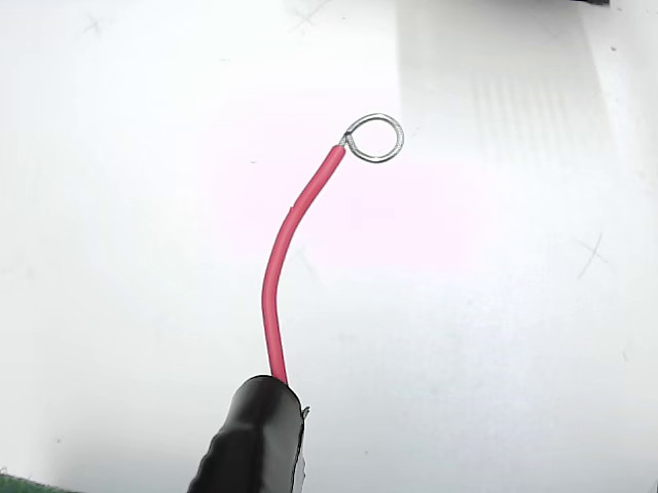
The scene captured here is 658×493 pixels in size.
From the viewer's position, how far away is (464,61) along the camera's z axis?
292 mm

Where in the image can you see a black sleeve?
[253,438]

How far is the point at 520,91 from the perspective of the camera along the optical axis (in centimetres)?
28.6

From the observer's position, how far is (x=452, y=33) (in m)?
0.30

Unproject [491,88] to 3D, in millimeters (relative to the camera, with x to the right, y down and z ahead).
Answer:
(60, -68, 286)

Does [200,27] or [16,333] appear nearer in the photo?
[16,333]

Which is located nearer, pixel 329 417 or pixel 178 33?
pixel 329 417

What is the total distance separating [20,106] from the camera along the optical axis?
0.974ft

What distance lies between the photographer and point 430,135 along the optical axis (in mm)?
278

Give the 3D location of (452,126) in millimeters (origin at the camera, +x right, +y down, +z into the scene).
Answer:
(42, -49, 279)

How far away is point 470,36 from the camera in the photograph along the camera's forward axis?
0.30 m

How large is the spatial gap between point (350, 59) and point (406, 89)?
0.095 ft

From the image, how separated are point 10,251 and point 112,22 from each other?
12.7 centimetres

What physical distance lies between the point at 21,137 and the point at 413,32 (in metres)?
0.18

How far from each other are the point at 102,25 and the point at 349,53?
128 mm

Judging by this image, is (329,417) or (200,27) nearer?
(329,417)

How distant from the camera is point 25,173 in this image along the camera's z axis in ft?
0.92

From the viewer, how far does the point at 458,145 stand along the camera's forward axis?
0.908 feet

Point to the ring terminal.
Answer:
(372, 138)
